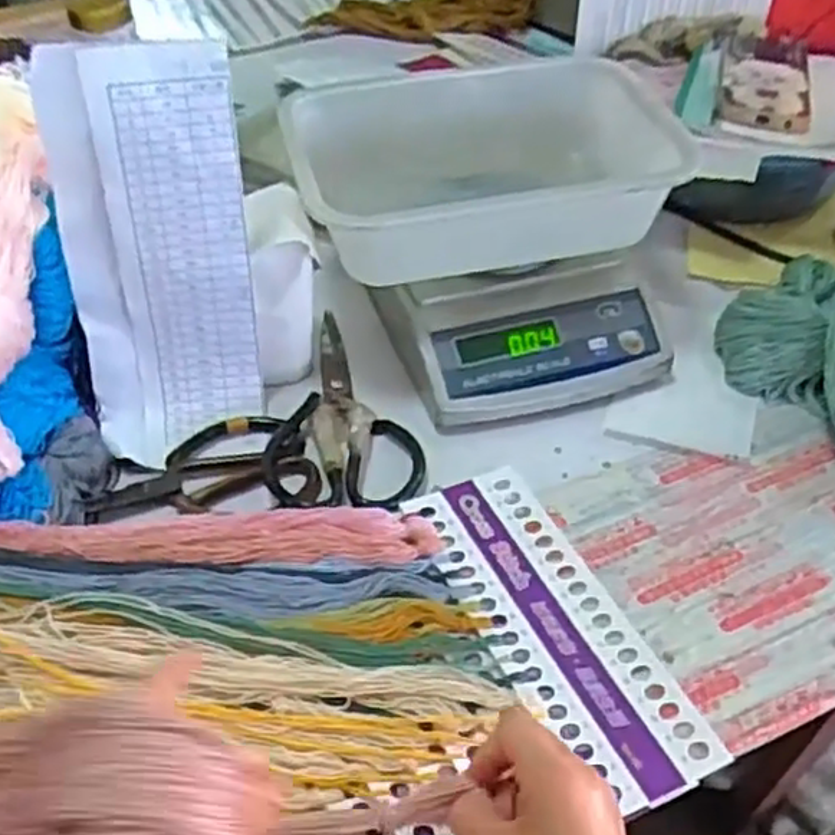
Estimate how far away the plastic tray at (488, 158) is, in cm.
69.9
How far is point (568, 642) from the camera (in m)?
0.55
